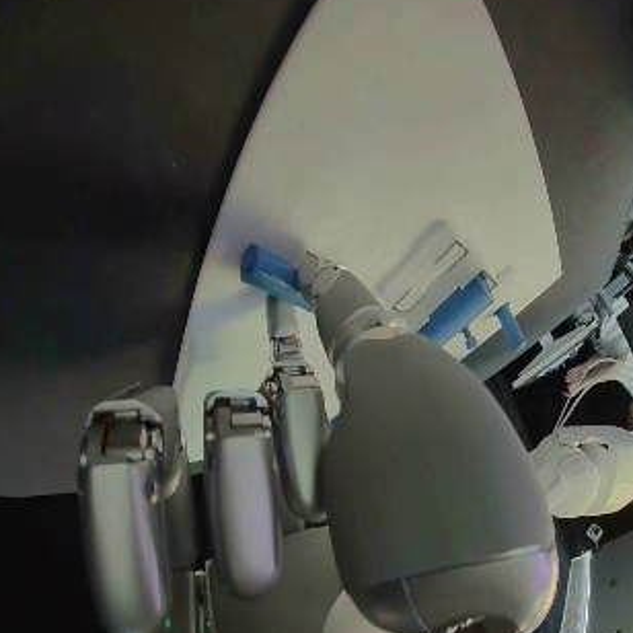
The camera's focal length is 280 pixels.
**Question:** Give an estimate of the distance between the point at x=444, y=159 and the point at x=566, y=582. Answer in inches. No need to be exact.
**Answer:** 108 inches

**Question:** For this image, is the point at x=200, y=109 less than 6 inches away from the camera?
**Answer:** yes

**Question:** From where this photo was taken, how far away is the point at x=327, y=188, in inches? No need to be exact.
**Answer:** 4 inches

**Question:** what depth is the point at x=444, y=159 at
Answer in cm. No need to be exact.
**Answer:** 12 centimeters

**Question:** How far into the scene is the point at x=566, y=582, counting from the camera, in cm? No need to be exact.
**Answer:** 115 centimeters

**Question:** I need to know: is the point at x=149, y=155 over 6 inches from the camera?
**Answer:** no

